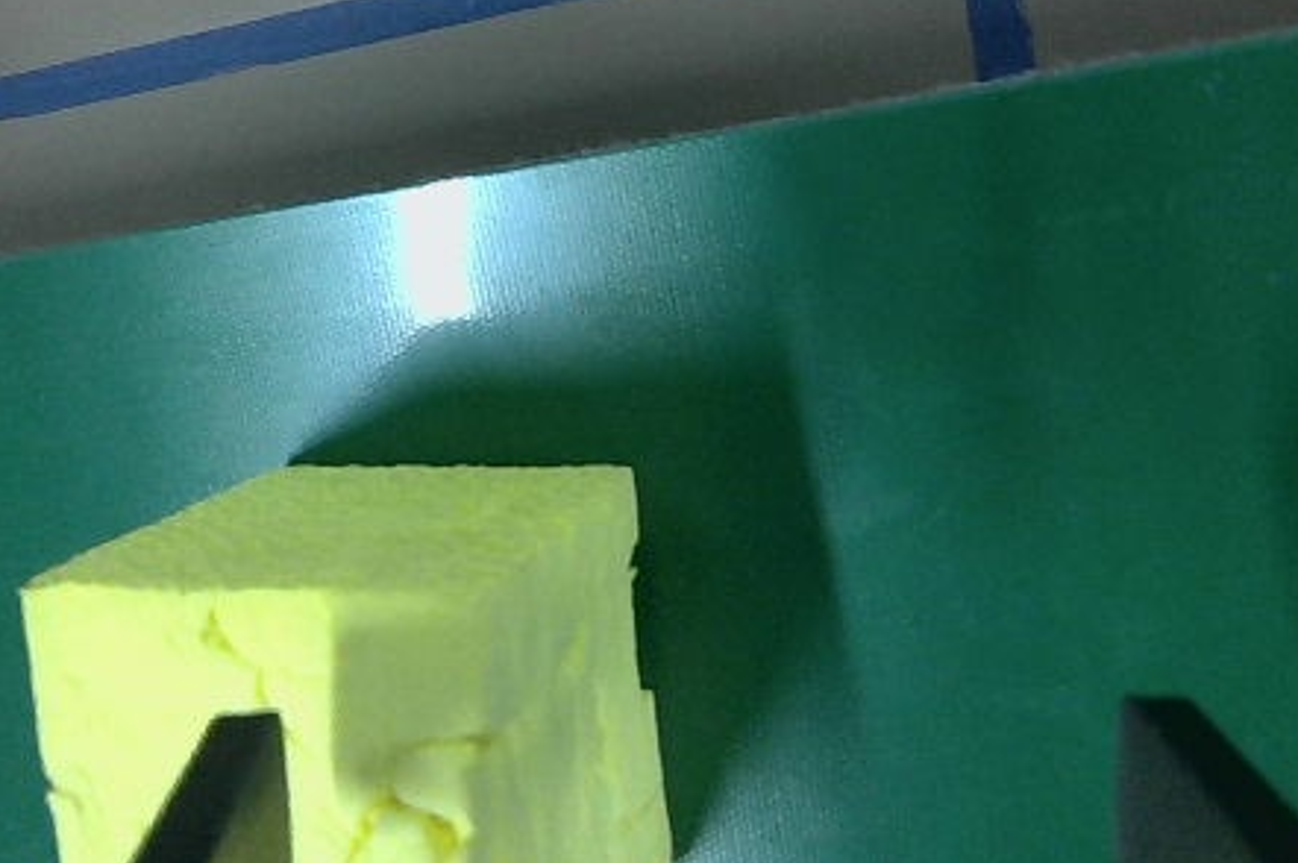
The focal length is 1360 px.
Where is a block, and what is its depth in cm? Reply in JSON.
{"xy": [430, 623], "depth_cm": 15.2}
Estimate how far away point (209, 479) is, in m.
0.221
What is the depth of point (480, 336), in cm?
20.5
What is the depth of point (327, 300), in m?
0.213
